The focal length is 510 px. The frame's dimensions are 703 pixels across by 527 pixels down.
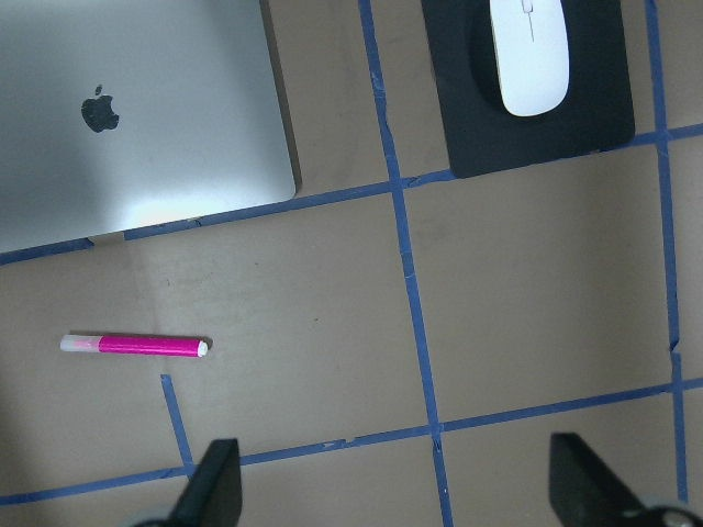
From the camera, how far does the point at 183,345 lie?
473 mm

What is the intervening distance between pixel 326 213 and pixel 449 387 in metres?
0.205

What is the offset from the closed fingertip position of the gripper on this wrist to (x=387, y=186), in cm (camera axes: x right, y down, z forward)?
(1.5, -12.7, 29.7)

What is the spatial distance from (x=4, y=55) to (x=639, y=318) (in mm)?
615

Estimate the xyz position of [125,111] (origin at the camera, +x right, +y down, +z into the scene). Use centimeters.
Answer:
(-20.0, -12.8, 43.7)

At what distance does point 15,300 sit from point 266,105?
0.298 meters

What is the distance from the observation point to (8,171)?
17.53 inches

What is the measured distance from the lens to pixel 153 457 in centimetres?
50.4

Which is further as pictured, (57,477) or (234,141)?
(57,477)

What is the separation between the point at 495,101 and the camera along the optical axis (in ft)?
1.456

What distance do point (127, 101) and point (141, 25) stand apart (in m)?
0.063

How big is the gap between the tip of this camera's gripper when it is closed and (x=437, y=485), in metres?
0.396

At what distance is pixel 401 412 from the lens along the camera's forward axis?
1.629ft

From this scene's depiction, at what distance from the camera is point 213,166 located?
0.446 meters

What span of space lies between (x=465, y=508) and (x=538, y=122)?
0.385 metres

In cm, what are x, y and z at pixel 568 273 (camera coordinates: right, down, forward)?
(19.6, 1.3, 47.2)

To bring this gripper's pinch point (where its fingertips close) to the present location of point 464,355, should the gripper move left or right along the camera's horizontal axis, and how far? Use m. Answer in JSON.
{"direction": "right", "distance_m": 0.091}

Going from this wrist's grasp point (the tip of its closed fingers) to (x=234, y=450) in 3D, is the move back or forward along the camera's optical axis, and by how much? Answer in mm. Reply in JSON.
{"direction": "back", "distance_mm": 20}

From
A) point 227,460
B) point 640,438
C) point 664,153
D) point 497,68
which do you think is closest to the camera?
point 227,460

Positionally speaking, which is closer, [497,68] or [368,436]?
[497,68]

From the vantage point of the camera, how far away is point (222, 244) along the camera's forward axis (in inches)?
18.30

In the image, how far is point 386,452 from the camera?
50.4 centimetres

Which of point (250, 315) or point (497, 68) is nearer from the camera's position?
point (497, 68)

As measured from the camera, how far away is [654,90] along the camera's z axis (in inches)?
17.44

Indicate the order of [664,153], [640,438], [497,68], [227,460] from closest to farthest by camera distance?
1. [227,460]
2. [497,68]
3. [664,153]
4. [640,438]

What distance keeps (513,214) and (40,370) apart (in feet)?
1.548

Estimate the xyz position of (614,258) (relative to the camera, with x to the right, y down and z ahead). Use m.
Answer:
(0.237, -0.001, 0.470)
